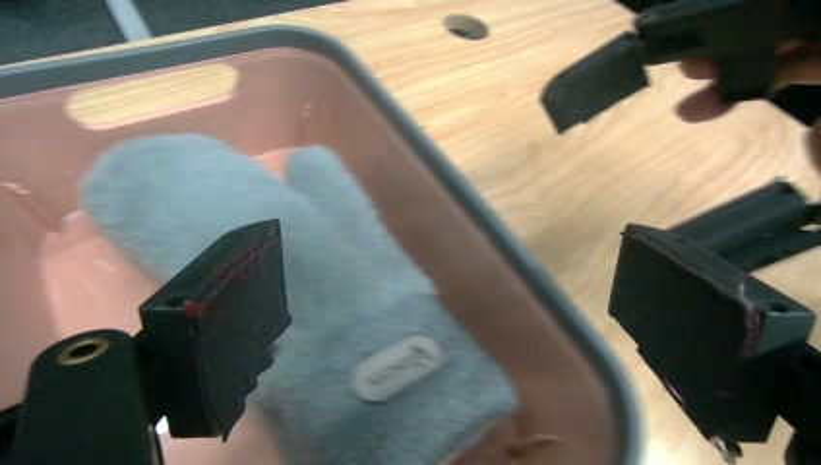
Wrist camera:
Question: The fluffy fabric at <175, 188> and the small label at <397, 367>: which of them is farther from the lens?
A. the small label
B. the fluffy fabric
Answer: B

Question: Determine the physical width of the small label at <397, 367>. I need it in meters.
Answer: 0.016 m

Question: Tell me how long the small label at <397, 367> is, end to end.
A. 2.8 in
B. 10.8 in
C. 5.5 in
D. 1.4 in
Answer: D

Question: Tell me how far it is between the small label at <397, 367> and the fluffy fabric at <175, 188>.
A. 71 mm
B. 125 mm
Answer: B

